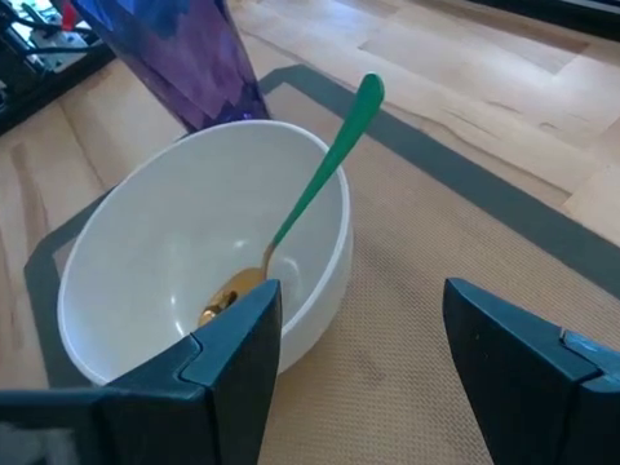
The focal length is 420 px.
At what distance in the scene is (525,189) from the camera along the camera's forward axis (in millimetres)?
238

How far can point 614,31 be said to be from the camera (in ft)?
0.901

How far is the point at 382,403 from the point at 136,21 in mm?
244

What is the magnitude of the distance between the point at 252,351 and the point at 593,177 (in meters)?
0.233

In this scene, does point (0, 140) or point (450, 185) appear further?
point (0, 140)

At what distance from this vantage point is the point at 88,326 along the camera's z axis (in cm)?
20.3

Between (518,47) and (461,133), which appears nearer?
(461,133)

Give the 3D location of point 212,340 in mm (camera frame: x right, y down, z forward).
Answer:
(-17, 18, 73)

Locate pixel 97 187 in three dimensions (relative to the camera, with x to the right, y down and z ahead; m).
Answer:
(-0.190, -0.040, 0.385)

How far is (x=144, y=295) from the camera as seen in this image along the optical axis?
0.237 metres

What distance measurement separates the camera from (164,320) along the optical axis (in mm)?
238

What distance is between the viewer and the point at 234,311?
0.084 metres

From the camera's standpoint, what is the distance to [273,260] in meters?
0.247

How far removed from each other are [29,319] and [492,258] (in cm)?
32.3

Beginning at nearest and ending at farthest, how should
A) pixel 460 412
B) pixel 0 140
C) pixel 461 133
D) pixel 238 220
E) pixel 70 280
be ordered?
pixel 460 412
pixel 70 280
pixel 238 220
pixel 461 133
pixel 0 140

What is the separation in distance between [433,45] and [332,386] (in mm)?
281

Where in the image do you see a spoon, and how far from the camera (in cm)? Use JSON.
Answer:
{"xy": [296, 212], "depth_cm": 20.5}

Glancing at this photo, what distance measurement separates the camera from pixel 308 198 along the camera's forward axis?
0.201m
